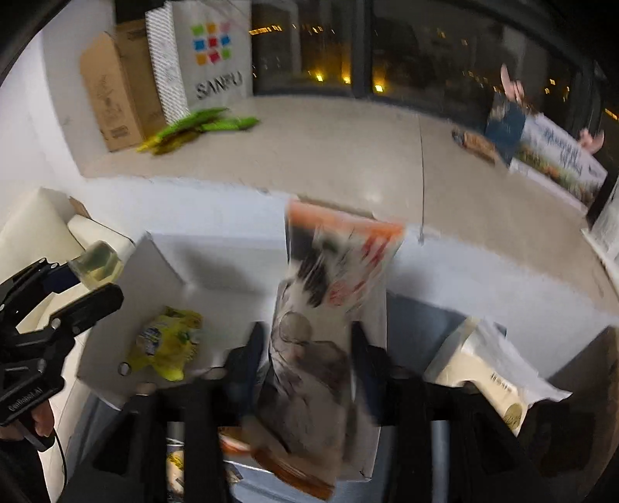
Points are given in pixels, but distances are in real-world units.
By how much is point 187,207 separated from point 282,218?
185mm

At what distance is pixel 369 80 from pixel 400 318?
0.652 m

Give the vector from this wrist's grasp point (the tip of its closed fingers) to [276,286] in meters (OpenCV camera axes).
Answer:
(-0.037, -0.013, 0.168)

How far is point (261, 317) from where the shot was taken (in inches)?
11.94

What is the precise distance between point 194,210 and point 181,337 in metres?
0.210

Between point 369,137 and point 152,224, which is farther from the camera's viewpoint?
point 152,224

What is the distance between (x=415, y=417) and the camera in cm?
5.4

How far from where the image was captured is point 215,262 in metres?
0.277

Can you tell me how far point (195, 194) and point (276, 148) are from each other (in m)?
0.145

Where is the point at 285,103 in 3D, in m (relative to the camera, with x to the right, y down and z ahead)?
(-0.054, -0.451, 0.541)

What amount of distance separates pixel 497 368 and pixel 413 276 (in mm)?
159

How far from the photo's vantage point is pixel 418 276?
0.275 metres

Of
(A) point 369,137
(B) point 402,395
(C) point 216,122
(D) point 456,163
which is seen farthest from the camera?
(C) point 216,122

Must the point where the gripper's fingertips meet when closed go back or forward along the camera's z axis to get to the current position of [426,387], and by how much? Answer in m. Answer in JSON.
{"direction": "back", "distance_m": 0.061}

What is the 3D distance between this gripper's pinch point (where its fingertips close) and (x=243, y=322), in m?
0.192

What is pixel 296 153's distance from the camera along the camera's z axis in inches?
13.06

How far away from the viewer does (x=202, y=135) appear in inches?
16.83

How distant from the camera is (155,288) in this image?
28.2cm

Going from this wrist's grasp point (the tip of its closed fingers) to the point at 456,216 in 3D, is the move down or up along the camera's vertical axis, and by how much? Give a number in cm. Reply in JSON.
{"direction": "up", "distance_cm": 9.8}

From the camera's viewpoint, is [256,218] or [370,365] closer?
[370,365]

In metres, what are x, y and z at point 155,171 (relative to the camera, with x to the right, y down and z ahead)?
(-0.276, -0.178, 0.349)

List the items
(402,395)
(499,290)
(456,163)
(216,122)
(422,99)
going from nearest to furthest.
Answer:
(402,395), (499,290), (456,163), (216,122), (422,99)

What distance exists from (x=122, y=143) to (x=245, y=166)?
53.5 cm

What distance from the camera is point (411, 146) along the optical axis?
0.349m

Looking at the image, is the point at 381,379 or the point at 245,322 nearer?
the point at 381,379

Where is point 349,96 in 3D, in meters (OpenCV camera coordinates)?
(0.133, -0.515, 0.569)

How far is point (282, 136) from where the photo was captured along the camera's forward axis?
14.84 inches
